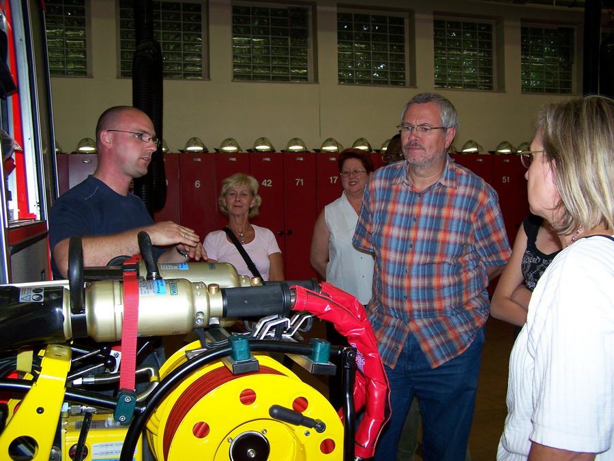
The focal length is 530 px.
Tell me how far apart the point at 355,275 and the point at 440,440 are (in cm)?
115

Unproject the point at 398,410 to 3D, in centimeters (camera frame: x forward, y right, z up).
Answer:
(219, 38, -74)

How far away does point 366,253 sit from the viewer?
3.09 meters

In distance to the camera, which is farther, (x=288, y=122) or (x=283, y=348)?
(x=288, y=122)

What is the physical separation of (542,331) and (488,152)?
945 cm

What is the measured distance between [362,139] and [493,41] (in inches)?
168

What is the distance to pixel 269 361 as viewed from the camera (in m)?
1.13

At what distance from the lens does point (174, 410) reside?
42.4 inches

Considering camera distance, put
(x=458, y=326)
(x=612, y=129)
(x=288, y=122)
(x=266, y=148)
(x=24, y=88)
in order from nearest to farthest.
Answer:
(x=612, y=129) → (x=458, y=326) → (x=24, y=88) → (x=266, y=148) → (x=288, y=122)

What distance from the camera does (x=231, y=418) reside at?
1.02m

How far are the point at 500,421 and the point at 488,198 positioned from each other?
213 centimetres

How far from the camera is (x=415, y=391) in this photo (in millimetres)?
2211

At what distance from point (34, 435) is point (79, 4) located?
9.37 metres

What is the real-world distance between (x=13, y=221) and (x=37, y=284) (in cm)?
145

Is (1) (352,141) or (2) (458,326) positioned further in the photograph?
(1) (352,141)

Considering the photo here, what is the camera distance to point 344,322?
113cm

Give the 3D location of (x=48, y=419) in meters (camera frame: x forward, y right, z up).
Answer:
(1.02, -0.50, -0.36)

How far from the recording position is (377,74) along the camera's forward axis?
1010 cm

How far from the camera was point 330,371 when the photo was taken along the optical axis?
3.51ft

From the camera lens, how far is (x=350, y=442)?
108 cm

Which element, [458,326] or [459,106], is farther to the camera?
[459,106]

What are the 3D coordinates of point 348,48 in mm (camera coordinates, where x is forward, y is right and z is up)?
(9930, 788, 3413)

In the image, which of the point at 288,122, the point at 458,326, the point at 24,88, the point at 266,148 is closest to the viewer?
the point at 458,326
